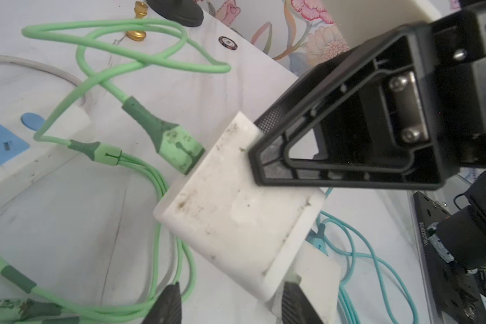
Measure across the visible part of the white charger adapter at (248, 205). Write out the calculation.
Real span ≈ 5.2 cm
Edge pixels: (197, 164), (299, 247)
Span in the image = √((299 - 197)² + (247 - 164)²) = 132 px
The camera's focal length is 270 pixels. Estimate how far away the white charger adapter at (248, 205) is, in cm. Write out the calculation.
Depth = focal length × real span / span in the image = 270 × 5.2 / 132 = 10.6 cm
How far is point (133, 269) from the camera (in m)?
0.194
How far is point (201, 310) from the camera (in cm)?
19.7
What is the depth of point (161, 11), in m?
0.485
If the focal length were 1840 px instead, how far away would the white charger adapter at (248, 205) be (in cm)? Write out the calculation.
Depth = focal length × real span / span in the image = 1840 × 5.2 / 132 = 72.5 cm
